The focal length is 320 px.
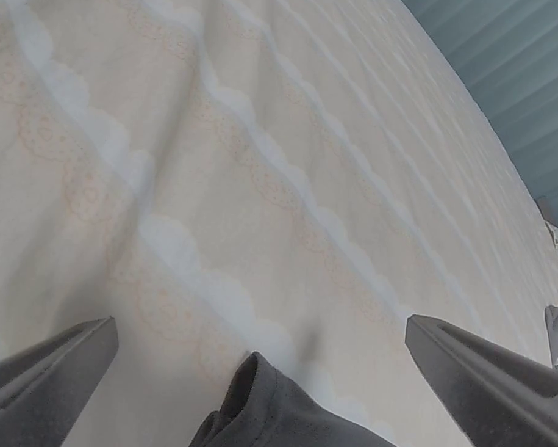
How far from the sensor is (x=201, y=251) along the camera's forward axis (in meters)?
0.123

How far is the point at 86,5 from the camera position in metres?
0.115

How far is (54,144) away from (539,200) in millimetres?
2050

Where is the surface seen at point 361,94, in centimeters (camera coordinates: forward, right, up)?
(28.1, 8.0, 12.0)

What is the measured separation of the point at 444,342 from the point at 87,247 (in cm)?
11.1

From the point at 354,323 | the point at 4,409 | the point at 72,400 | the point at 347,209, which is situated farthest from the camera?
the point at 347,209

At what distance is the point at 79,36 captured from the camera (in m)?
0.110

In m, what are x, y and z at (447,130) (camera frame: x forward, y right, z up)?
(0.460, 0.272, 0.140)

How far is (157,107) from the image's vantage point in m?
0.124

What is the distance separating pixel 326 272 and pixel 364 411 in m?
0.075

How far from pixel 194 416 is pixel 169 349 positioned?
0.081 ft

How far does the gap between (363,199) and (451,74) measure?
0.922 meters

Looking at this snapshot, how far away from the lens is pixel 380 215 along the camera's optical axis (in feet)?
0.734

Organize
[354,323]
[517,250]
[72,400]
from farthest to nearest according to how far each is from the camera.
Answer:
[517,250]
[354,323]
[72,400]

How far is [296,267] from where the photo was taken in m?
0.153

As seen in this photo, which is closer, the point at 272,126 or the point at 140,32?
the point at 140,32

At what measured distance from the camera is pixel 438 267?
0.260m

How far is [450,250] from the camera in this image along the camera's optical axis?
292 mm

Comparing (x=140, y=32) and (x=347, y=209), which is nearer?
(x=140, y=32)

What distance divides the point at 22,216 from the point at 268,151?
0.392ft

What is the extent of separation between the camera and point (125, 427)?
8.4cm

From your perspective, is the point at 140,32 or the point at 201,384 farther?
the point at 140,32

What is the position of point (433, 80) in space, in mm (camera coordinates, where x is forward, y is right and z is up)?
(568, 321, 281)
